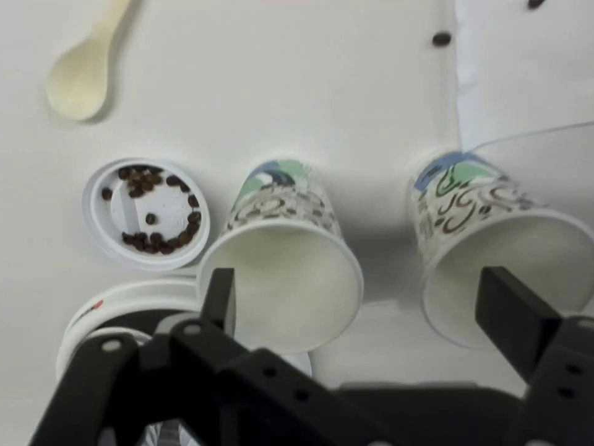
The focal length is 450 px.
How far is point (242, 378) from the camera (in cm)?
8.9
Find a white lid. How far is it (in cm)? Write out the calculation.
Pixel: (91, 205)
Endpoints: (85, 214), (210, 214)
Size in the image = 210 - 85 = 125 px
Actual size ≈ 9.4 cm
Depth = focal length * actual size / size in the image = 450 * 9.4 / 125 = 33.8 cm
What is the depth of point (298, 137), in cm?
30.8
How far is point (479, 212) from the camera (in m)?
0.221
